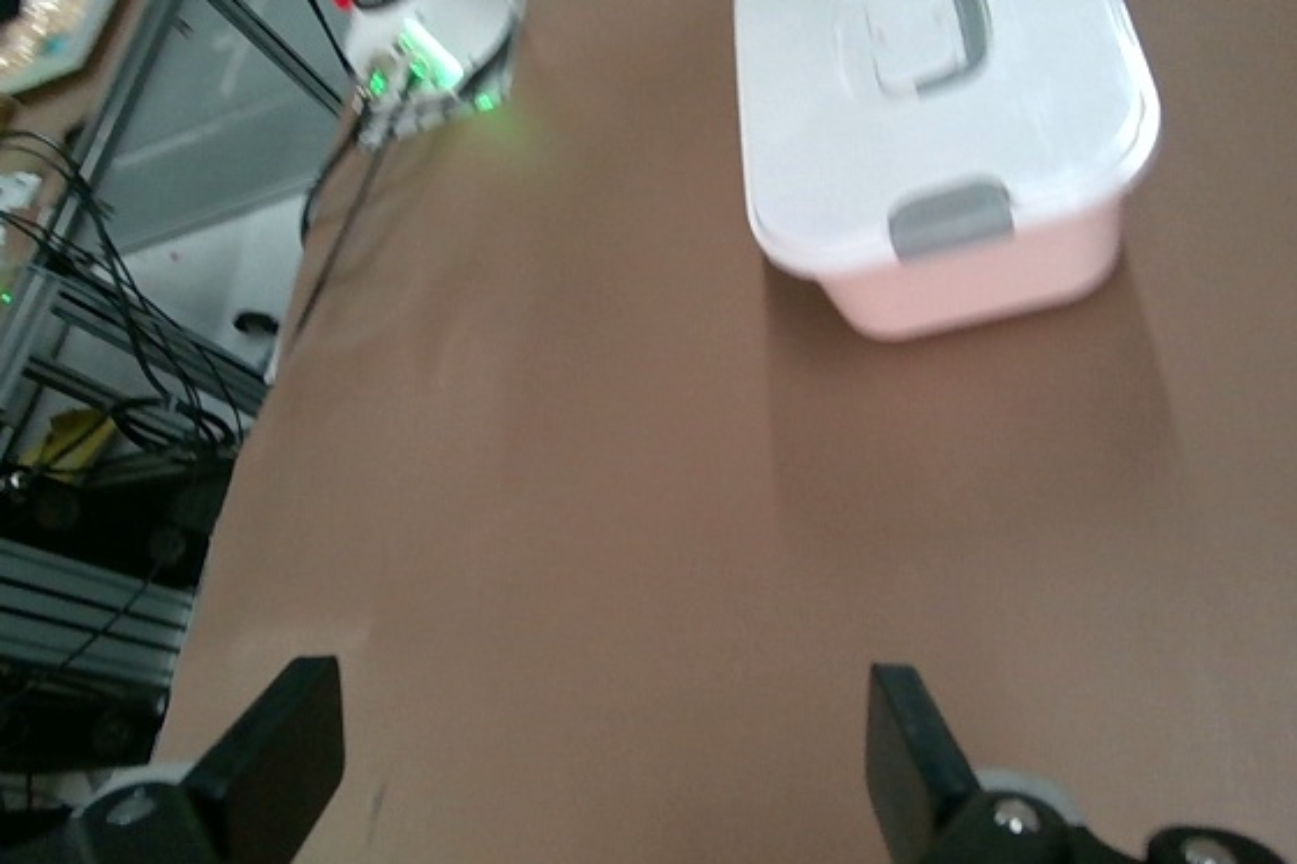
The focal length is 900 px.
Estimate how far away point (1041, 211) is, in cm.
49.2
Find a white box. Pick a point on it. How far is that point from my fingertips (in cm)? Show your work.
Where the fingertips would meet: at (613, 684), depth ≈ 16.4 cm
White box: at (953, 112), depth ≈ 52.6 cm
Forward = object depth - fingertip depth = 52.6 - 16.4 = 36.2 cm
Right of the fingertips ≈ 17.6 cm
Down from the fingertips ≈ -20.5 cm
Straight-line distance = sqrt(forward^2 + right^2 + down^2) = sqrt(36.2^2 + 17.6^2 + (-20.5)^2) = 45.2 cm
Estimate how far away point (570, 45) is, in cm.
100.3
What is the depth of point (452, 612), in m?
0.711
